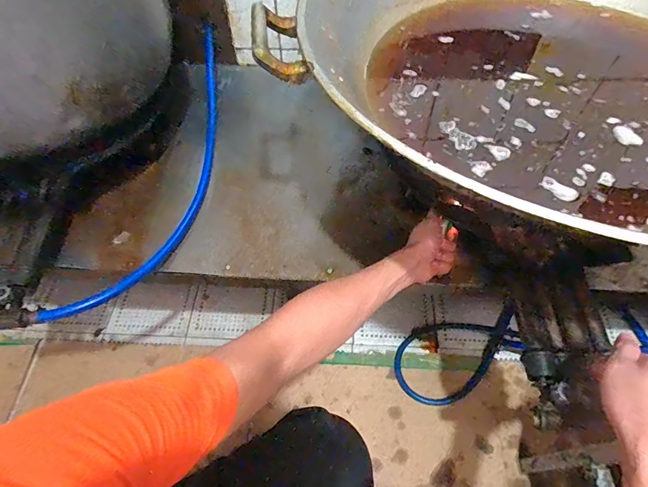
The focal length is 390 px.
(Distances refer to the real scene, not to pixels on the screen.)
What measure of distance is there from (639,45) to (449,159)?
1.515ft

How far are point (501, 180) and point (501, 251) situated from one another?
171 mm

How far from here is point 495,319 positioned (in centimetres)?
96.1

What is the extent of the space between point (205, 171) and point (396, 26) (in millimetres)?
459

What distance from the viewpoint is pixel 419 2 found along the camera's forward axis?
2.375 ft

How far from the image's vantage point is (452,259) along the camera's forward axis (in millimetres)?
621

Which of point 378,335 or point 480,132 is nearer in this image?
point 480,132

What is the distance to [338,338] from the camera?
47.1 cm

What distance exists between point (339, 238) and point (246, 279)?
0.600 ft

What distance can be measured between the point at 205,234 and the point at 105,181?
245 mm

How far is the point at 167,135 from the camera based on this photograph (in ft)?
2.695

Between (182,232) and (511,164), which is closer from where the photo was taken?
(511,164)

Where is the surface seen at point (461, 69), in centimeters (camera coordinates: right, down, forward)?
(22.1, -28.0, 62.4)

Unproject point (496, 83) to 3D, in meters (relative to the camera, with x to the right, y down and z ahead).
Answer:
(0.266, -0.246, 0.598)

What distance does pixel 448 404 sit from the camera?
2.850 ft

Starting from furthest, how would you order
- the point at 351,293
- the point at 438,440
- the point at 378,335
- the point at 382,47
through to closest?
the point at 378,335
the point at 438,440
the point at 382,47
the point at 351,293

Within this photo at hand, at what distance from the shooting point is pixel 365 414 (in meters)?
0.854

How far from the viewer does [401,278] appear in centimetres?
54.9

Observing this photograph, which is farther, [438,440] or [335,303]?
[438,440]

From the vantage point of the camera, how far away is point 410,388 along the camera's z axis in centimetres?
88.6

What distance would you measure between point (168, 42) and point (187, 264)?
45.9cm

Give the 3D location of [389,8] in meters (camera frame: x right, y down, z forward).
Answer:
(0.117, -0.419, 0.694)

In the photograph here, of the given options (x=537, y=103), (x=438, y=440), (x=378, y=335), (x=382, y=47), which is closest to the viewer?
(x=537, y=103)
